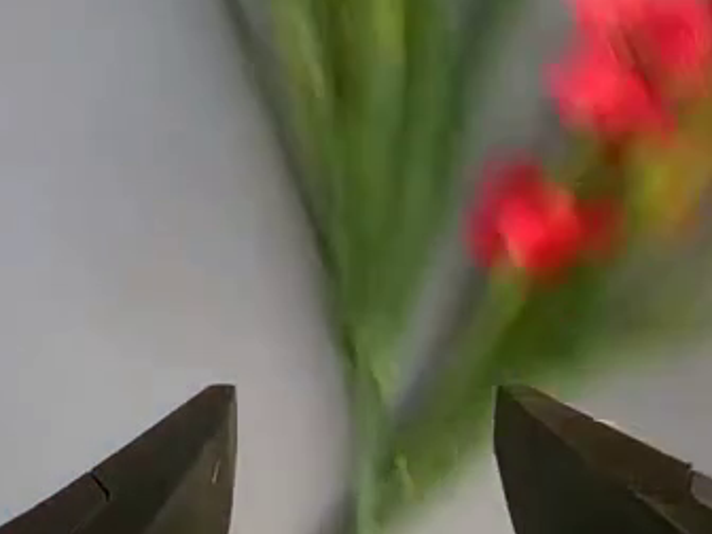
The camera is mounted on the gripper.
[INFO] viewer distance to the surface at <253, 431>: 20 cm
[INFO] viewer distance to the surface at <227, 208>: 18 cm
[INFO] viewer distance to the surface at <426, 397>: 19 cm
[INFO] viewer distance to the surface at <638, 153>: 14 cm
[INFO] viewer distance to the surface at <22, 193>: 18 cm
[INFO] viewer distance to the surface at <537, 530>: 9 cm
